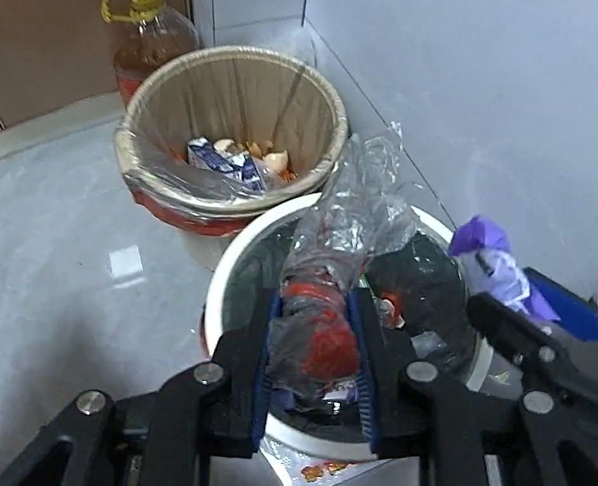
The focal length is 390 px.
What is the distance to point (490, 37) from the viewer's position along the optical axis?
0.24 metres

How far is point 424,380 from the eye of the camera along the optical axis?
0.08 metres

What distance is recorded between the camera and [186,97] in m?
0.52

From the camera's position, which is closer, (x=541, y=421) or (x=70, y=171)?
(x=541, y=421)

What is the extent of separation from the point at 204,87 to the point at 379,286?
14.76 inches

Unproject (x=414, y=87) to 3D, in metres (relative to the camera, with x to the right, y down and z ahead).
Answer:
(0.117, -0.155, 0.358)

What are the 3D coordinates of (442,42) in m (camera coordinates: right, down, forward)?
(0.127, -0.174, 0.293)

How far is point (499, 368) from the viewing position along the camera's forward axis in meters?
0.37

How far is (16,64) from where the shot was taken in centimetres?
52.6

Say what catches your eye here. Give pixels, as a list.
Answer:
- crinkled clear-and-red plastic wrapper (338, 251)

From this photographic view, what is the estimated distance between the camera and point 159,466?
0.06 metres

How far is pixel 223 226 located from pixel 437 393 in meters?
0.35

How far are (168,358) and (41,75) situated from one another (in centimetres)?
57.1

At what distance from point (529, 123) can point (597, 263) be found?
0.12 metres

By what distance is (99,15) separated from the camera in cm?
52.9

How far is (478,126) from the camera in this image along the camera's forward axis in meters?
0.30

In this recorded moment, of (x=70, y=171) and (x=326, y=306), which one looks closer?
(x=326, y=306)

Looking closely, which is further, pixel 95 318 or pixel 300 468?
pixel 95 318
